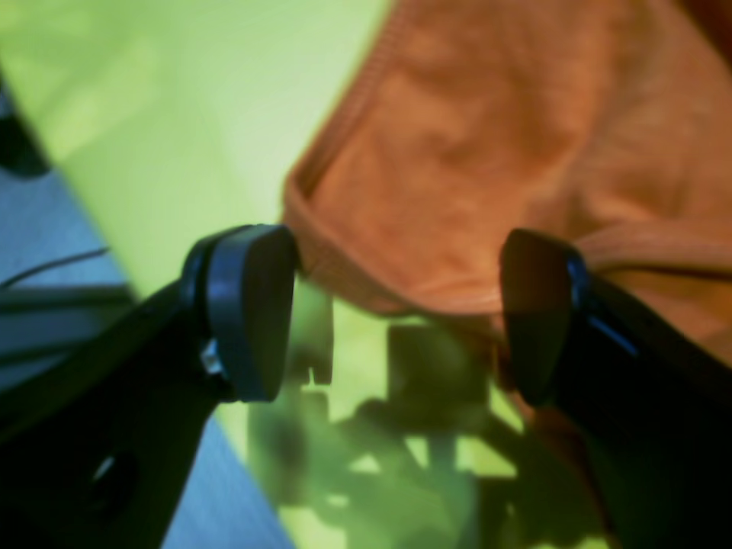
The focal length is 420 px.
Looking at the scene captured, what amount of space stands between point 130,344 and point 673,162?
167 millimetres

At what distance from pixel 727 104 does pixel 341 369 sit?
6.96 inches

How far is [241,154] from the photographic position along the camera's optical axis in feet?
0.547

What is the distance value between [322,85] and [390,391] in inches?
4.72

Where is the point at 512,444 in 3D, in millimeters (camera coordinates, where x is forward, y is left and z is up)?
(150, -54, -63)

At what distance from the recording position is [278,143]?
16.4cm

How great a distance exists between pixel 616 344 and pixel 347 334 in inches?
3.84

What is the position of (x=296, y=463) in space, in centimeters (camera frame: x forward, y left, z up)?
(16.1, 2.6, -7.2)

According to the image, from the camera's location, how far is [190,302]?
0.077m

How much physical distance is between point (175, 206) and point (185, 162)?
0.018m

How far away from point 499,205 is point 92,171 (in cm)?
16.1

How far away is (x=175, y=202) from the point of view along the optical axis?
170mm

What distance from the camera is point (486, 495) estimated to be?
151 millimetres

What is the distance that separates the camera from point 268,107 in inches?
6.52

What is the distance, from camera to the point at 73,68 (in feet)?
0.584

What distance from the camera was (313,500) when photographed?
0.160m

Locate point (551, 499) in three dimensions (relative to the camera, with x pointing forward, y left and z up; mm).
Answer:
(148, -68, -82)

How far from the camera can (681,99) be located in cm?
14.9

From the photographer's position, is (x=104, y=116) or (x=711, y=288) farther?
(x=104, y=116)
